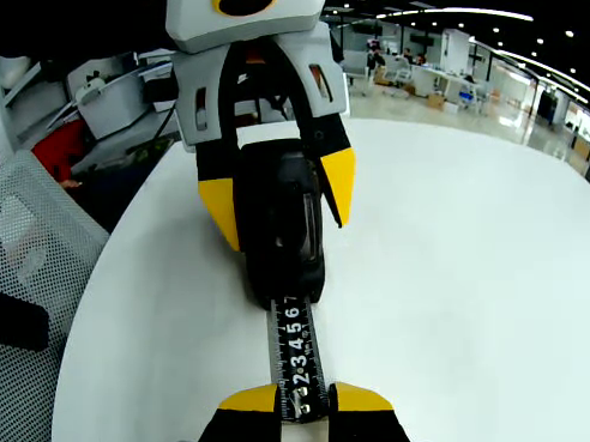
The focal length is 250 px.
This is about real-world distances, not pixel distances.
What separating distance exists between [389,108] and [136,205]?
3496 mm

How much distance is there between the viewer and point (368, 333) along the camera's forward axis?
0.455 ft

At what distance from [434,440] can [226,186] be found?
187mm

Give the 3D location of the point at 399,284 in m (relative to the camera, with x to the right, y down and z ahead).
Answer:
(0.074, 0.044, 0.165)

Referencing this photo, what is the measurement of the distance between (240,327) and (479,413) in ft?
0.53

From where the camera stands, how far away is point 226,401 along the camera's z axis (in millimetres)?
73

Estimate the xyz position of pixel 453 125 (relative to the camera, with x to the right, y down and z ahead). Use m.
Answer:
(2.051, -1.367, 2.731)

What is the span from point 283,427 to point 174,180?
0.32m

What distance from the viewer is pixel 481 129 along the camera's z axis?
2.72 meters

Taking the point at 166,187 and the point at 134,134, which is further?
the point at 134,134

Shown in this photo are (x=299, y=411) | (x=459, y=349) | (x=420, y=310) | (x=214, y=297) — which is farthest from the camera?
(x=214, y=297)

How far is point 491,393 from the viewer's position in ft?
0.30

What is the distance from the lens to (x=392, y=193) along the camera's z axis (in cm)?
25.0

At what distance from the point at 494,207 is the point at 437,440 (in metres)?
0.26

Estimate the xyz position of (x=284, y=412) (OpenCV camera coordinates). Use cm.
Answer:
(-0.6, 8.8, 9.3)

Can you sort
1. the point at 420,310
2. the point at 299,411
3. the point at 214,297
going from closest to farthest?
the point at 299,411
the point at 420,310
the point at 214,297

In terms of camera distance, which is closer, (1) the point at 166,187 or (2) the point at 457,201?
(2) the point at 457,201

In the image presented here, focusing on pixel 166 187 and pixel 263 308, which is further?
pixel 166 187

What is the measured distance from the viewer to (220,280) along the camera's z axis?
0.587 feet

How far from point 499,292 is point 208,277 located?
0.762ft

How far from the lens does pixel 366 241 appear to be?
199mm

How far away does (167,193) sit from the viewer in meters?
0.29

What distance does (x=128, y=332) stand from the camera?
0.478ft
